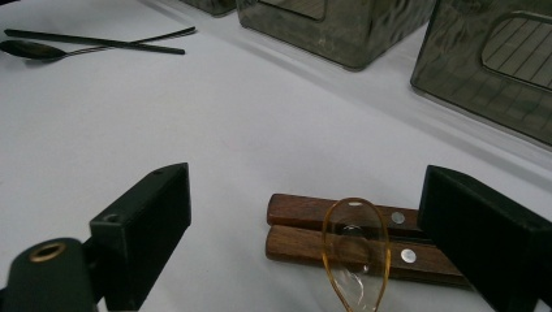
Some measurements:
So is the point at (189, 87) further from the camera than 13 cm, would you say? Yes
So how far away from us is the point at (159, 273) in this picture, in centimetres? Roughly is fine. 7 cm
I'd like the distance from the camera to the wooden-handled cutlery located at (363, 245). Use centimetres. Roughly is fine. 12 cm
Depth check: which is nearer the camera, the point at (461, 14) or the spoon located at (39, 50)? The point at (461, 14)
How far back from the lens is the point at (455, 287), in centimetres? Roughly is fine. 12 cm
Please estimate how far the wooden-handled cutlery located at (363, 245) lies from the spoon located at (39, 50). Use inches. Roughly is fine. 14 in
